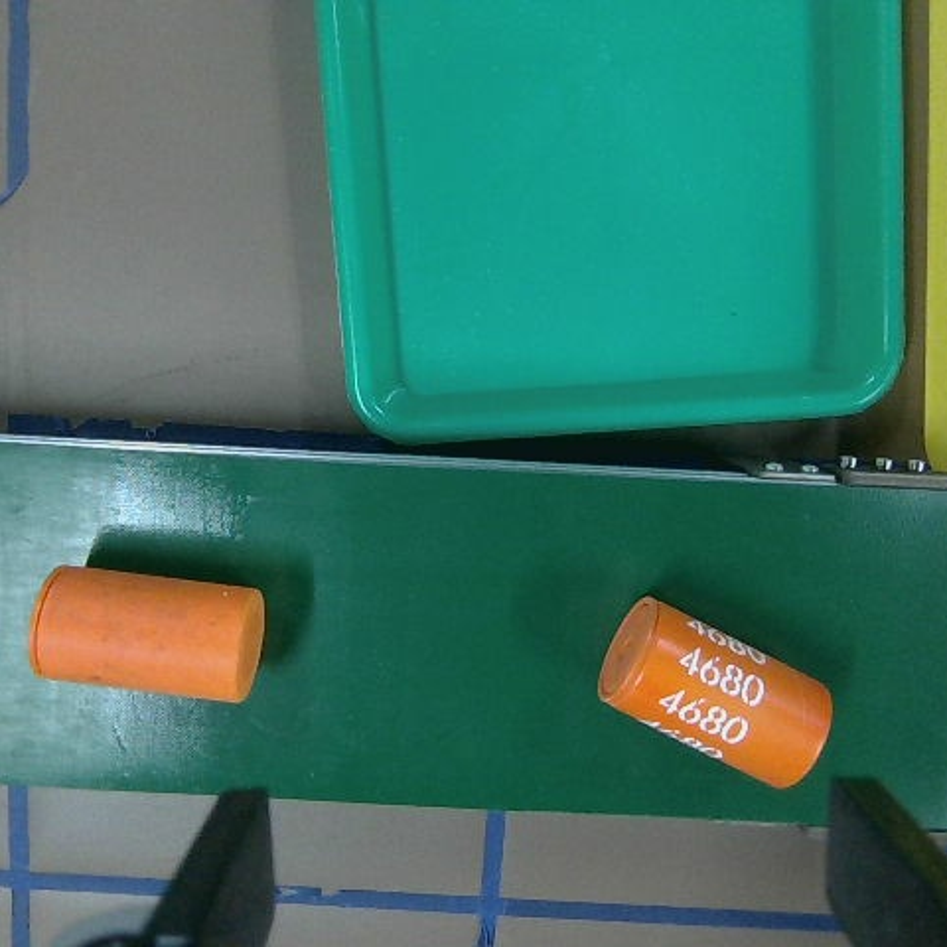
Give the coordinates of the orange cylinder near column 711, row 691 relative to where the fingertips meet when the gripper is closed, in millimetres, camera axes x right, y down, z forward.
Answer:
82, 29, 205
